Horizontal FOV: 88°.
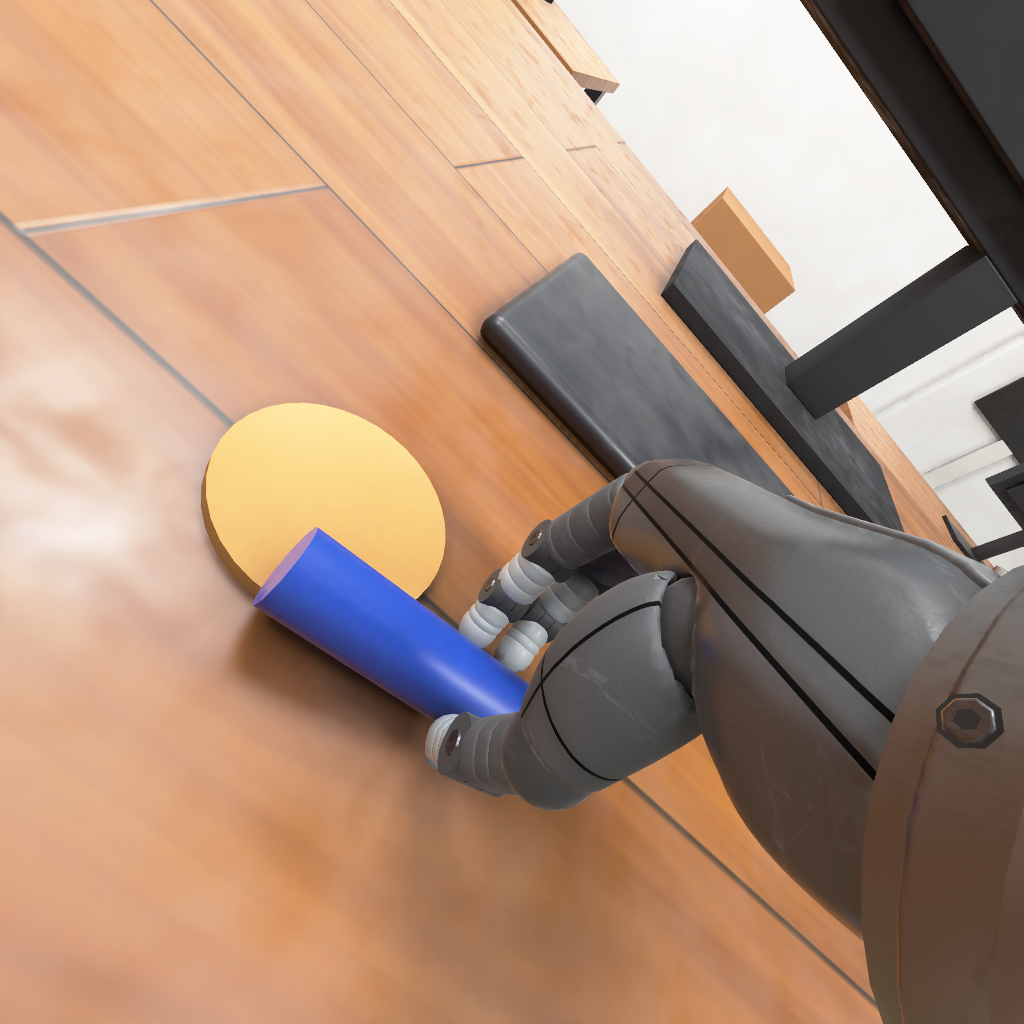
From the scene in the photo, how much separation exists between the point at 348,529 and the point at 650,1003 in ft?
0.554

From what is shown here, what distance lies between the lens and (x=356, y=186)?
267 millimetres

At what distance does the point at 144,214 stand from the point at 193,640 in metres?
0.147

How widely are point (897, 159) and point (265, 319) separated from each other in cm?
303.0

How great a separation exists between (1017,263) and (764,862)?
603mm

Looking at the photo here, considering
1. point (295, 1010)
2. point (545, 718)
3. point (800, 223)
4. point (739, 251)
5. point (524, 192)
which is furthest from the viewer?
point (800, 223)

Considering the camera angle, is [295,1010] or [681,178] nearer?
[295,1010]

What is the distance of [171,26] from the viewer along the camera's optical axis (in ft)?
0.764

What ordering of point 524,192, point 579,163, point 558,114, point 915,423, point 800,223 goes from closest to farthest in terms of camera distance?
1. point 524,192
2. point 579,163
3. point 558,114
4. point 800,223
5. point 915,423

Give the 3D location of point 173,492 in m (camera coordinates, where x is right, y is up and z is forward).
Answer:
(-0.090, 0.005, 0.139)

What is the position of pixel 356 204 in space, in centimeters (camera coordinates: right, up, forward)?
(-7.7, 15.2, 26.0)

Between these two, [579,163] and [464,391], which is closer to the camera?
[464,391]

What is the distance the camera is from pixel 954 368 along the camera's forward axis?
2.570 meters

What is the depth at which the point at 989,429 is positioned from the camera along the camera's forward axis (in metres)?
2.593

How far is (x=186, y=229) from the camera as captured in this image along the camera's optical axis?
18.4 centimetres

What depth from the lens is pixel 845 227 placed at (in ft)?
7.924

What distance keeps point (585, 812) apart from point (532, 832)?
2.4cm

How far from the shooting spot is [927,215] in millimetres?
2294

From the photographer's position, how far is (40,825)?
0.097 metres

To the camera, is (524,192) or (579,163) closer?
(524,192)

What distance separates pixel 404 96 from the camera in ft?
1.180

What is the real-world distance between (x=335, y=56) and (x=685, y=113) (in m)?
2.726

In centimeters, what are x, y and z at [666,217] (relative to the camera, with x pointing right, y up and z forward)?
(21.9, 41.8, 74.5)
